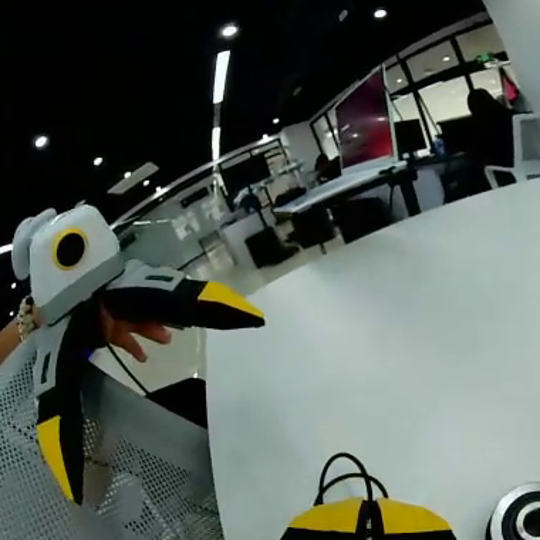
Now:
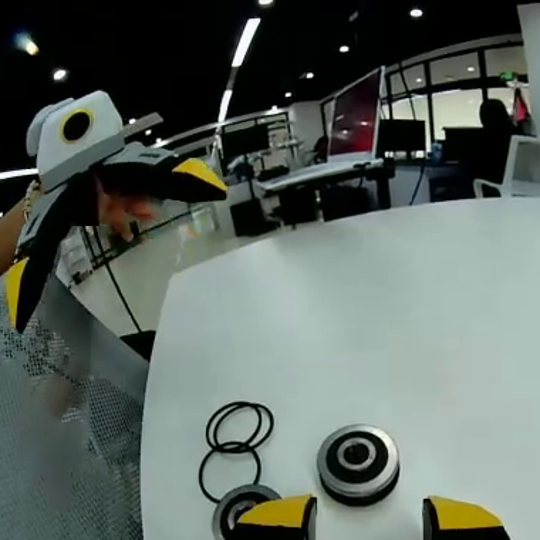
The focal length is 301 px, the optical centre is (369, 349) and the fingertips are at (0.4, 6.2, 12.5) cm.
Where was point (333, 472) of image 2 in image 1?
out of view
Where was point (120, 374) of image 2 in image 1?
[171, 448]
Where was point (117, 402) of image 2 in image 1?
[176, 483]
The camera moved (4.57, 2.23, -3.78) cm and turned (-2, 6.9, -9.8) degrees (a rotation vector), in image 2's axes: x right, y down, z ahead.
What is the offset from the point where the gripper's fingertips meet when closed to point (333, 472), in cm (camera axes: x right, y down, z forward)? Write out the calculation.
In image 1: out of view, so can't triangulate
Depth by eye: about 14.0 cm
Right of the camera: about -1.8 cm
Down from the camera: about 6.1 cm
From the fingertips = (right, down, depth) - fingertips = (-1.8, 6.1, 14.0) - (0.4, 6.2, 12.5) = (-2.2, -0.1, 1.5) cm
Is that point where the fingertips would close? maybe
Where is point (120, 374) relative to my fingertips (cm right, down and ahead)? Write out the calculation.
In image 1: (171, 448)
Lens distortion: too large to triangulate
Depth by eye: about 21.8 cm
Right of the camera: about -24.4 cm
Down from the camera: about 2.4 cm
From the fingertips = (right, down, depth) - fingertips = (-24.4, 2.4, 21.8) - (0.4, 6.2, 12.5) = (-24.8, -3.8, 9.3) cm
Is that point where the fingertips would close? no
